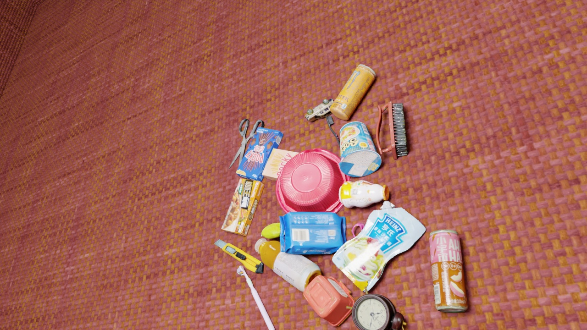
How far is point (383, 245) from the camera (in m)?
0.880
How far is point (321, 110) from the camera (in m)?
1.132
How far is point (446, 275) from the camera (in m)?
0.773
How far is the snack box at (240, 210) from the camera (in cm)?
115.4
